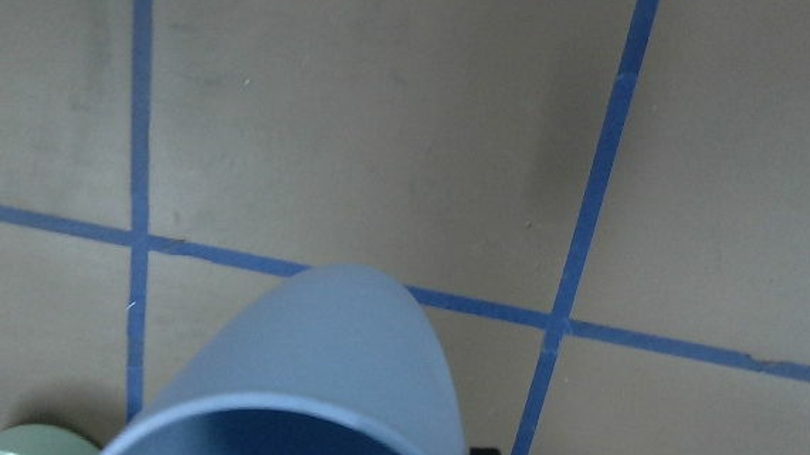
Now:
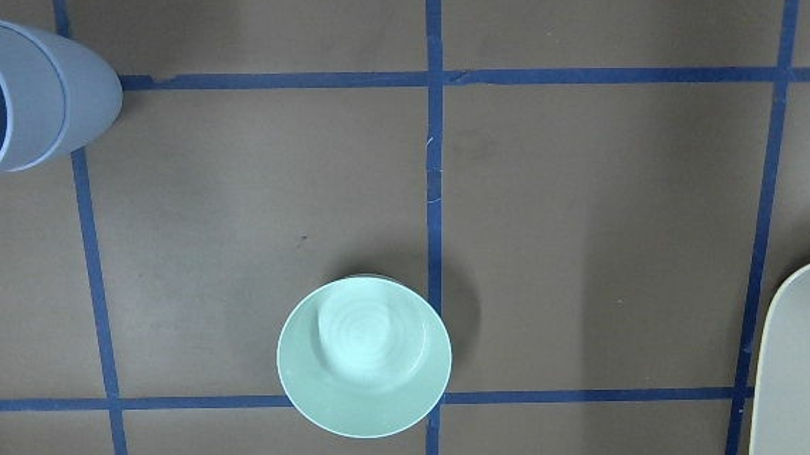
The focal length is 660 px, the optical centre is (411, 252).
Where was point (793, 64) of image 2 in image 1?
[572, 315]
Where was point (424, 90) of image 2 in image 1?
[127, 250]
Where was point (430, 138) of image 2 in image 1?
[132, 302]
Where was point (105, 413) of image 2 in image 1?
out of view
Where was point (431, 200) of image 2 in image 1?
[132, 367]
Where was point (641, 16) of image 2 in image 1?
[392, 225]
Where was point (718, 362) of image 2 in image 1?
out of view
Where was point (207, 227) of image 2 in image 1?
out of view
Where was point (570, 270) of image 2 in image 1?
out of view
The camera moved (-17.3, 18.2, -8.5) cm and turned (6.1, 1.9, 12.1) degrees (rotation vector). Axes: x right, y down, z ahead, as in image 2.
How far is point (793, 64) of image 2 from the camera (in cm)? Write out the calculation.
Match in image 1: (572, 315)
Lens distortion: small
With the camera's turn undone = (572, 315) rotated by (-6.1, -1.9, -12.1) degrees = (568, 352)
Shift in y = 352 − 64 = 288 px
Pixels from centre = 352 − 252 = 100 px
Depth = (focal length × move down − pixels from centre × move ahead) ÷ shift = (660 × 18.2 − 100 × (-8.5)) ÷ 288 = (12012 − (-850)) ÷ 288 = 12862 ÷ 288 = 44.7 cm
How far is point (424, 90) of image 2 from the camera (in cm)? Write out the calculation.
Match in image 1: (127, 250)
Lens distortion: small
With the camera's turn undone = (127, 250) rotated by (-6.1, -1.9, -12.1) degrees = (111, 384)
Shift in x = 111 − 424 = -313 px
Pixels from centre = 111 − 411 = -300 px
Depth = (focal length × move right − pixels from centre × move ahead) ÷ shift = (660 × (-17.3) − (-300) × (-8.5)) ÷ (-313) = (-11418 − 2550) ÷ (-313) = -13968 ÷ (-313) = 44.6 cm
